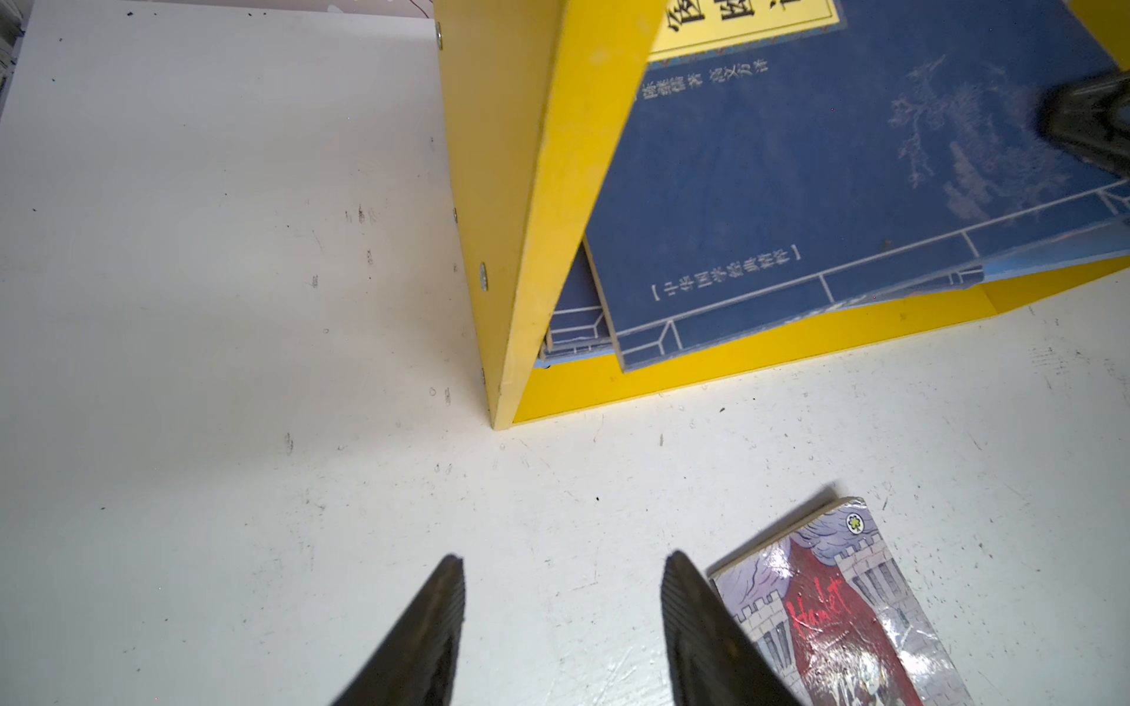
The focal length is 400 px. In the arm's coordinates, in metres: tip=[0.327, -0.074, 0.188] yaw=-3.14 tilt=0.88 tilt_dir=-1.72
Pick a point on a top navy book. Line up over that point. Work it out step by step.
Top navy book: at (833, 163)
Going straight down, the gripper lands at: (507, 543)
Gap right in the picture ~ 0.089 m
Gap up in the picture ~ 0.114 m
Picture right, in the arm's axes = (cos(yaw), sin(yaw)) = (cos(-3.14), sin(-3.14)) = (-1.000, -0.002)
Picture up, in the arm's axes = (-sin(yaw), cos(yaw)) = (0.002, -1.000)
Move = gap right * picture right + gap up * picture up = 0.089 * (-1.000, -0.002) + 0.114 * (0.002, -1.000) = (-0.089, -0.114) m
Goal = tip + move = (0.327, -0.074) + (-0.089, -0.114) = (0.238, -0.188) m
Length of the move = sqrt((-0.089)**2 + (-0.114)**2) = 0.145 m
Lined up before moving (within 0.02 m)? 0.145 >= 0.02, so no
